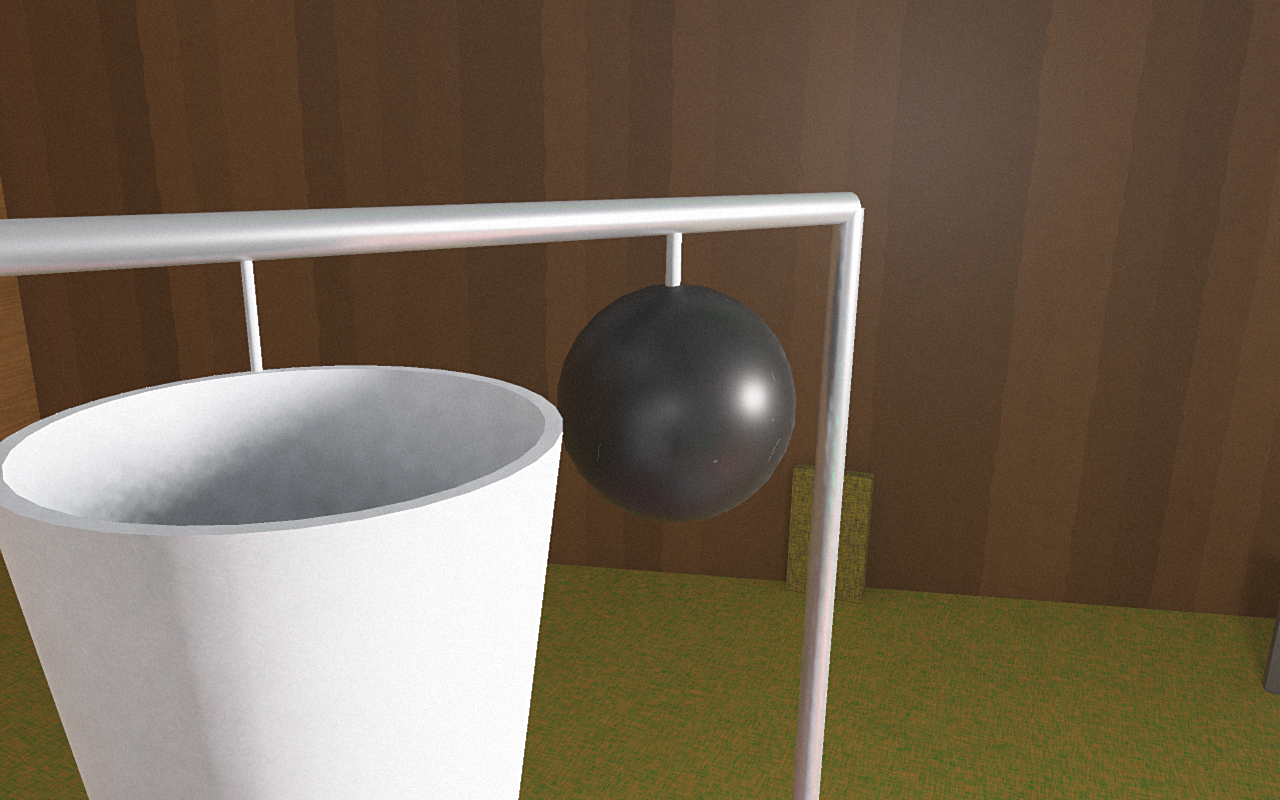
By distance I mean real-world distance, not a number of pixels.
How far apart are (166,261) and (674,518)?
137mm

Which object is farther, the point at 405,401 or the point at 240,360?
the point at 240,360

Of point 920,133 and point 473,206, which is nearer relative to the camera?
point 473,206

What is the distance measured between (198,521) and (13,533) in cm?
6.3

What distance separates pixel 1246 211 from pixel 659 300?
2770mm

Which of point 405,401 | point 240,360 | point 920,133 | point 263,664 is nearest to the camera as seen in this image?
point 263,664

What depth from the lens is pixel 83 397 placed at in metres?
3.10

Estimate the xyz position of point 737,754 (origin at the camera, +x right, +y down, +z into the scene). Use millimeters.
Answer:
(218, 793, 2097)

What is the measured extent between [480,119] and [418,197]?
0.30 m

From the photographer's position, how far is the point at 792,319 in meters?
2.71

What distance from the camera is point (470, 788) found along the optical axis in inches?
5.86

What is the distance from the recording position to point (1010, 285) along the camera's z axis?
2.60m

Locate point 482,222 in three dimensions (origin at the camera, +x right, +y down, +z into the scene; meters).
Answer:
(-0.035, -0.040, 0.210)

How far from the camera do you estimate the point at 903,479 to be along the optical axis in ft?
9.14

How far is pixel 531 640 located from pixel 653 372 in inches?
3.58

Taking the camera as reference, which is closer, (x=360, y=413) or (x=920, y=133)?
(x=360, y=413)

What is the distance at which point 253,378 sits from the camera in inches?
7.42

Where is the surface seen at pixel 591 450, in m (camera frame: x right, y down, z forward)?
(-0.013, 0.013, 0.243)

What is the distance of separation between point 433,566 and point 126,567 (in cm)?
3.7

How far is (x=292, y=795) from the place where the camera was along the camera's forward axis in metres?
0.13

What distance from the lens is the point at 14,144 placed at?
2903 mm

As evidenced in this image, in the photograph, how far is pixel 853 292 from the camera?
0.29 m

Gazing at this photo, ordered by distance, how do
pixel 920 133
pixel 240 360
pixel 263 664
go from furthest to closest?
1. pixel 240 360
2. pixel 920 133
3. pixel 263 664
